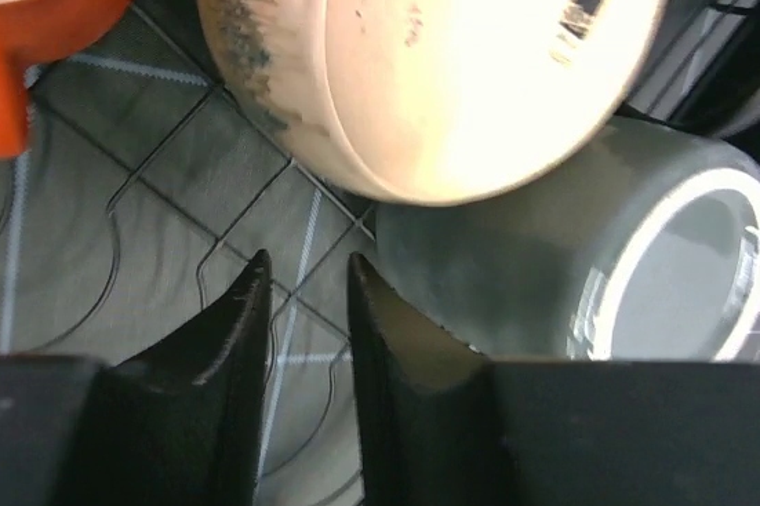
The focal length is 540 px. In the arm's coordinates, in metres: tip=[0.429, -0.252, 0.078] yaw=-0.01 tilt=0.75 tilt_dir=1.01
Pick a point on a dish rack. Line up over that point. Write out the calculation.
Dish rack: pixel (148, 189)
Going straight down, the gripper lands at: (237, 211)
Gap right in the image: about -0.032 m
Gap up in the image: about 0.011 m
Image right, in the arm's axes = (cos(yaw), sin(yaw)) = (cos(-0.01), sin(-0.01)) = (1.000, -0.010)
Image up, in the arm's axes = (-sin(yaw), cos(yaw)) = (0.010, 1.000)
Move = gap right * image right + gap up * image up = -0.032 * (1.000, -0.010) + 0.011 * (0.010, 1.000) = (-0.032, 0.011) m
New position = tip + move = (0.429, -0.252) + (-0.032, 0.011) = (0.397, -0.241) m
Length of the move = sqrt((-0.032)^2 + 0.011^2) = 0.034 m
Already lined up (within 0.02 m)? 0.034 >= 0.02, so no
